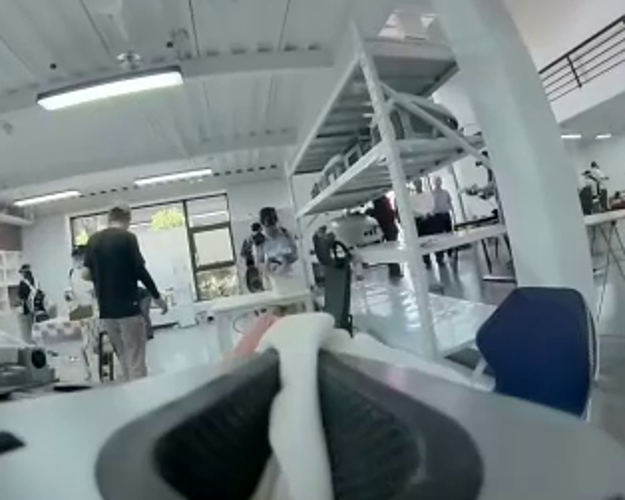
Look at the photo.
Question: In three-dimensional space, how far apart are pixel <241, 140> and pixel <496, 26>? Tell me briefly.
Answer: About 3.86 meters apart.

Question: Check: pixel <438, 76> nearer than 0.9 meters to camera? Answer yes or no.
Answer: No

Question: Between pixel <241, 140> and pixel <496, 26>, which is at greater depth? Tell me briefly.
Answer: I think pixel <241, 140>.

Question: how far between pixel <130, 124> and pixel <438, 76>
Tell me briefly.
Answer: approx 3.39 meters

